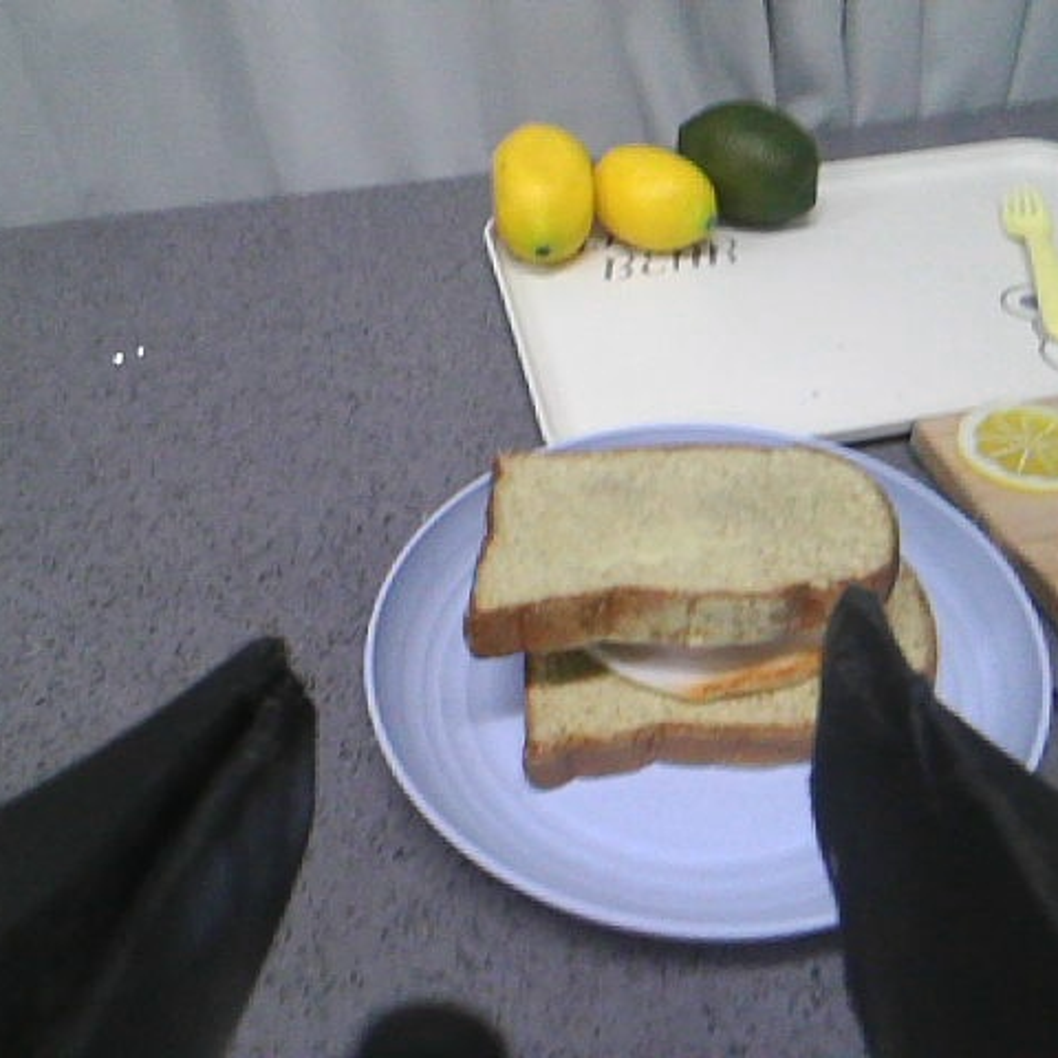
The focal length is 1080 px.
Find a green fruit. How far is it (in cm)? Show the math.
Pixel: (757, 155)
Endpoints: (720, 104), (791, 218)
Span in the image = sqrt((791 - 720)**2 + (218 - 104)**2) = 134 px
Real span ~ 7.7 cm
Distance = focal length * real span / span in the image = 1080 * 7.7 / 134 = 62.1 cm
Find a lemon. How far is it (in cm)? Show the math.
Pixel: (655, 199)
Endpoints: (596, 197), (715, 197)
Span in the image = 715 - 596 = 119 px
Real span ~ 6.7 cm
Distance = focal length * real span / span in the image = 1080 * 6.7 / 119 = 60.8 cm
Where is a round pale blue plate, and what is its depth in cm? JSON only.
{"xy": [664, 849], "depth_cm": 33.4}
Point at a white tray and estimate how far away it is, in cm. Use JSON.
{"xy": [860, 320], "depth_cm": 56.1}
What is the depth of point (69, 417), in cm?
52.9
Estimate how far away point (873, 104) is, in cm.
76.6
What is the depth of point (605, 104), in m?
0.727
